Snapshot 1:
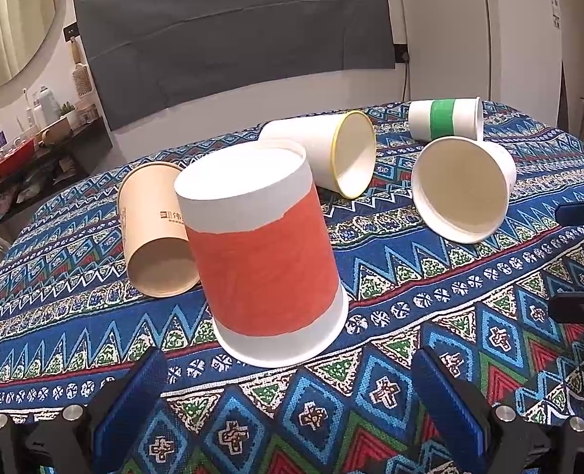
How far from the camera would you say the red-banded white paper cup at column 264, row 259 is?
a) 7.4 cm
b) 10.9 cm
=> b) 10.9 cm
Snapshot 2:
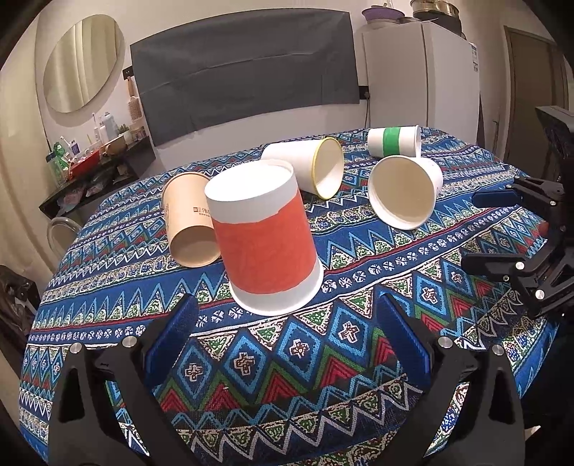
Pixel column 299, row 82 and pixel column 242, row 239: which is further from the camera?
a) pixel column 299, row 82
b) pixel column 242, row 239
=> a) pixel column 299, row 82
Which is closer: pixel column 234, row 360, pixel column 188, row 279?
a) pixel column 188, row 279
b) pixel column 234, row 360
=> b) pixel column 234, row 360
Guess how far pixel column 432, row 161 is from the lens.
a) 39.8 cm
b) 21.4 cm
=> b) 21.4 cm
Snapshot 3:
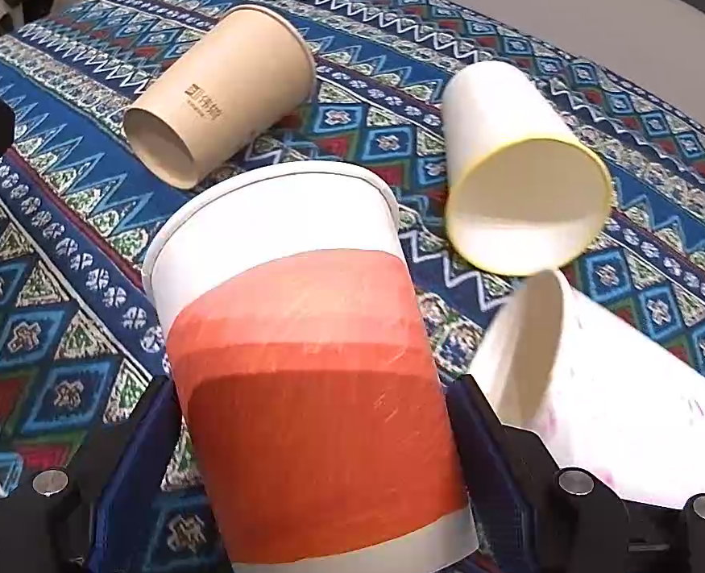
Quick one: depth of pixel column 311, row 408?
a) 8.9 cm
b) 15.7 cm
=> a) 8.9 cm
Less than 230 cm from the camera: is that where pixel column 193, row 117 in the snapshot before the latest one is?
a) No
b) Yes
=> b) Yes
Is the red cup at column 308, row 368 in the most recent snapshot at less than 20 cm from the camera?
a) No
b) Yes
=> b) Yes
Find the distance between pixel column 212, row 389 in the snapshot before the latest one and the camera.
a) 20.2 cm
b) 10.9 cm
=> b) 10.9 cm
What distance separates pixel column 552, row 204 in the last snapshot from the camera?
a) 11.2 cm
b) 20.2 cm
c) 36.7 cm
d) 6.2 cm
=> b) 20.2 cm
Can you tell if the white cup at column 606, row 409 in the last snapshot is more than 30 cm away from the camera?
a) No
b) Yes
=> a) No
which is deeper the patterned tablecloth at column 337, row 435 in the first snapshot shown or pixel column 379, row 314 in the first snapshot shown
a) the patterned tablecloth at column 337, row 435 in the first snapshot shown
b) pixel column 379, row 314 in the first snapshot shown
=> b) pixel column 379, row 314 in the first snapshot shown
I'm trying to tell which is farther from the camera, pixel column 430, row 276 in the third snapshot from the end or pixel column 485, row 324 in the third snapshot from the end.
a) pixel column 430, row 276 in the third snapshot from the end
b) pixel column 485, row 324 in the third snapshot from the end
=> a) pixel column 430, row 276 in the third snapshot from the end
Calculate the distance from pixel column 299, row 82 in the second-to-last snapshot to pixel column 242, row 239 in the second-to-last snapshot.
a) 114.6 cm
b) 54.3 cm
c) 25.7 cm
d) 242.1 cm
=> a) 114.6 cm
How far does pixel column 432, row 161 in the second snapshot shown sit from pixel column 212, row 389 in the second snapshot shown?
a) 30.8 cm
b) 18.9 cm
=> a) 30.8 cm
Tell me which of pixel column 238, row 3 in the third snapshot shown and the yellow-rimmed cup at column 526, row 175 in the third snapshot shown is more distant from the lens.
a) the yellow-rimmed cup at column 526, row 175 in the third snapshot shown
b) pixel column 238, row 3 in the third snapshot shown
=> b) pixel column 238, row 3 in the third snapshot shown
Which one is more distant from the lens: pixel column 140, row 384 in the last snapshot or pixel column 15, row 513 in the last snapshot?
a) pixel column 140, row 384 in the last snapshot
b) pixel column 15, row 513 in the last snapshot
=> a) pixel column 140, row 384 in the last snapshot
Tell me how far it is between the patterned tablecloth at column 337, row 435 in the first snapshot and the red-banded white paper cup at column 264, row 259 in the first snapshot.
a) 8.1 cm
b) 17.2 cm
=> a) 8.1 cm
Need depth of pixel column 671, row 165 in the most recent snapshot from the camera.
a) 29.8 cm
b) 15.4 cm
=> a) 29.8 cm
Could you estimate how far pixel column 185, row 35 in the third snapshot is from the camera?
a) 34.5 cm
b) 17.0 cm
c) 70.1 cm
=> a) 34.5 cm
